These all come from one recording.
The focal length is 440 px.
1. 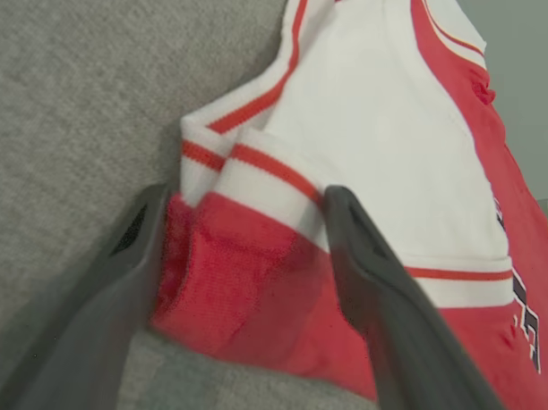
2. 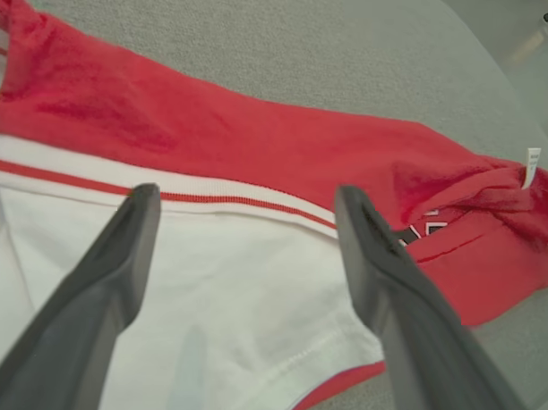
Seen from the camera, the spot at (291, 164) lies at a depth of 22.2 cm.
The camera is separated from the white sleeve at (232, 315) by 17.5 cm.
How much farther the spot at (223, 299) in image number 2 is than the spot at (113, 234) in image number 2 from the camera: 8.2 cm.
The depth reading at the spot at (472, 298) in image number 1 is 17.7 cm.
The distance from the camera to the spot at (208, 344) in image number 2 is 16.6 cm.
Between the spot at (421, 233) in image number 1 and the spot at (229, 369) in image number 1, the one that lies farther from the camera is the spot at (421, 233) in image number 1.
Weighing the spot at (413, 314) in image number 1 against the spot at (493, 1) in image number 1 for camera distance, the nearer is the spot at (413, 314) in image number 1.
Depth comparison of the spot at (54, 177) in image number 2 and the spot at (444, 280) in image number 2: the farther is the spot at (444, 280) in image number 2.
